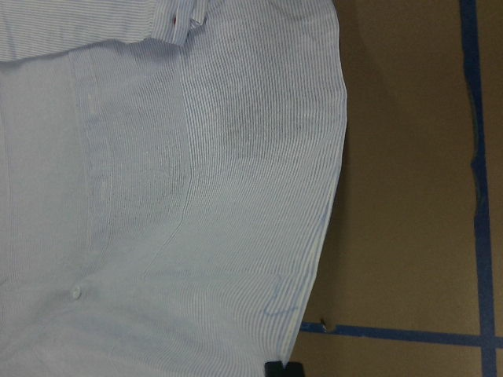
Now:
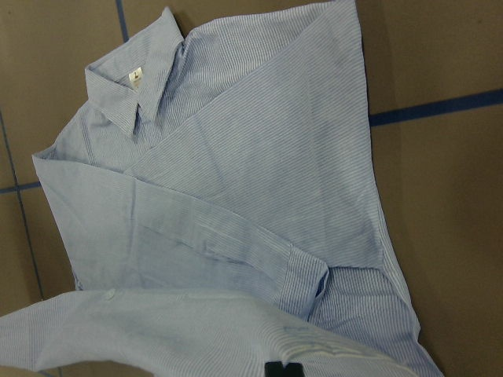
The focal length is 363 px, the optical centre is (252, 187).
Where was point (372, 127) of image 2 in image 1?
out of view
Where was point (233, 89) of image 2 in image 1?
out of view
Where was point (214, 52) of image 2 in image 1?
out of view
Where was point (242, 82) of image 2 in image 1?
out of view
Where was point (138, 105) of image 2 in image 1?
out of view
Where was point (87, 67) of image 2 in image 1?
out of view
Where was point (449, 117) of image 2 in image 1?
out of view
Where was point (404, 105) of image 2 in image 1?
out of view
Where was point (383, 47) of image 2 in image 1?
out of view
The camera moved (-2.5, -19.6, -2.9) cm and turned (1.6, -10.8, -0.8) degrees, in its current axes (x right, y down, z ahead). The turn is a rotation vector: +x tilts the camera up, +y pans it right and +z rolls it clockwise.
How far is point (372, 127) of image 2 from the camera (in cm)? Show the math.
Match in image 1: out of view, so can't triangulate
Depth by eye ~ 29.8 cm
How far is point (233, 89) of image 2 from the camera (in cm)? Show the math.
Match in image 1: out of view, so can't triangulate
Depth by eye ~ 36.5 cm
